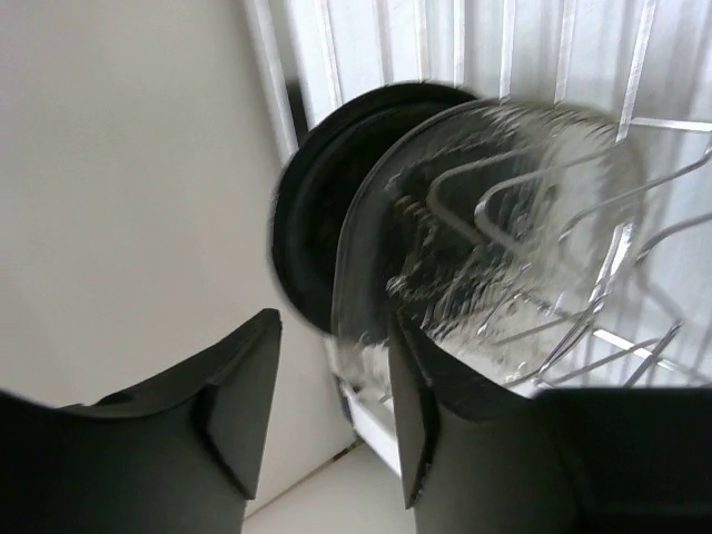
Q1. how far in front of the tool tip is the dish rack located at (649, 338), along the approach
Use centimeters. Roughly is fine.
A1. 4

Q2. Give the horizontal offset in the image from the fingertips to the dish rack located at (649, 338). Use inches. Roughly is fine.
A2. right by 7

